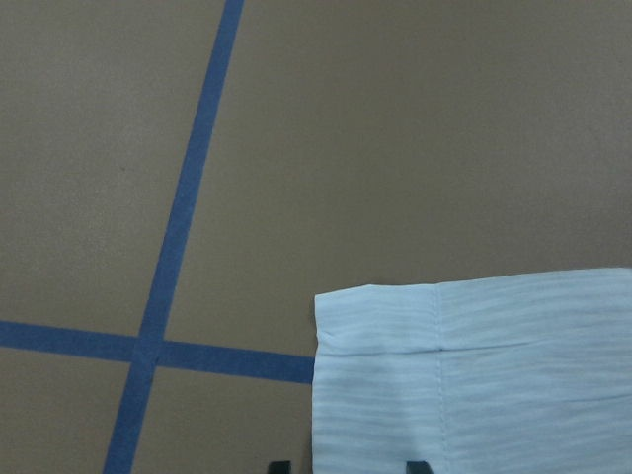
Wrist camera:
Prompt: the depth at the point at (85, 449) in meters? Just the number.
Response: 0.163

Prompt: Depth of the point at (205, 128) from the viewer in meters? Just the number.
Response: 0.217

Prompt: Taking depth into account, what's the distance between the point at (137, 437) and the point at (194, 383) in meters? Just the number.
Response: 0.026

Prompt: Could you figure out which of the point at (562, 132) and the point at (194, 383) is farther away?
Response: point at (562, 132)

